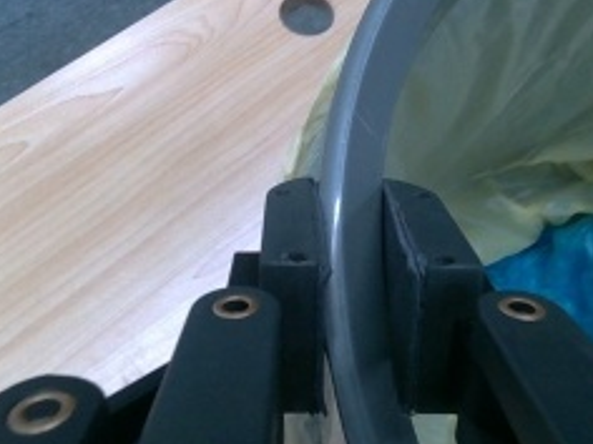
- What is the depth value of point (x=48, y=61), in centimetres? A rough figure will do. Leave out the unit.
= 122
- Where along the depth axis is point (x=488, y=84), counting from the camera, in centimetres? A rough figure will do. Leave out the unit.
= 21
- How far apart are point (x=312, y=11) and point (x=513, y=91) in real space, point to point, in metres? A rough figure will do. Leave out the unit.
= 0.32
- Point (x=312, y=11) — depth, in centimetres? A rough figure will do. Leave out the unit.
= 50
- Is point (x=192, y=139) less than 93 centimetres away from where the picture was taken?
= Yes
